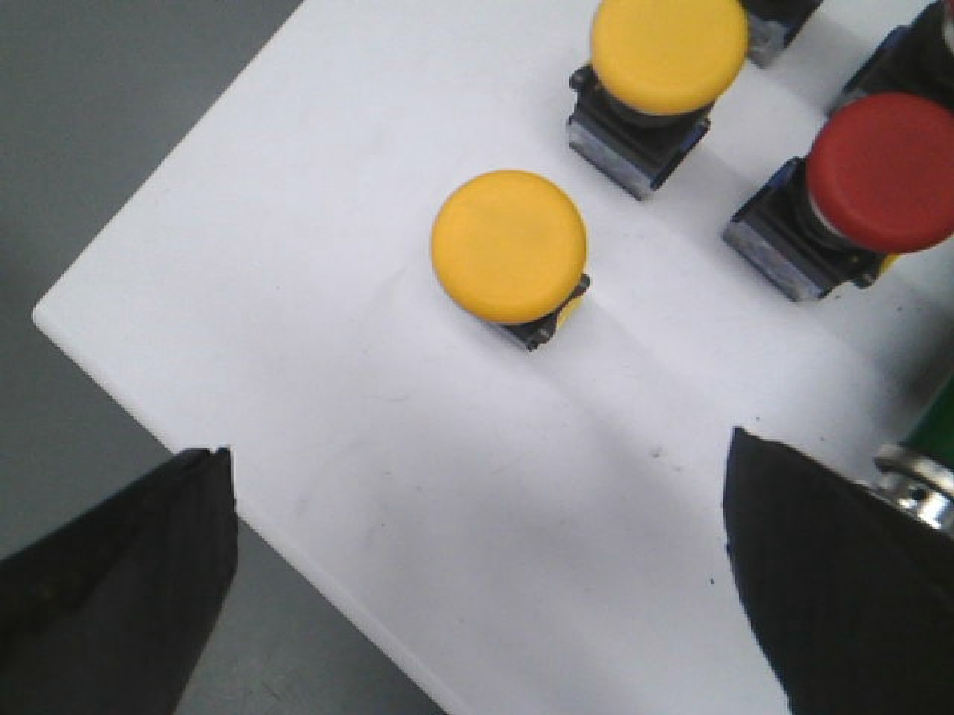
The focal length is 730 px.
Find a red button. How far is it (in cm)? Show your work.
Pixel: (883, 155)
Edge pixels: (880, 94), (880, 250)
Apparent size = 250 - 94 = 156 px
Physical size ≈ 3.7 cm
Distance from the camera = focal length × physical size / apparent size = 730 × 3.7 / 156 = 17.3 cm
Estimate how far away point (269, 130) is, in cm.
26.1
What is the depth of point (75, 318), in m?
0.257
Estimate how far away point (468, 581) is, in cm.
23.6
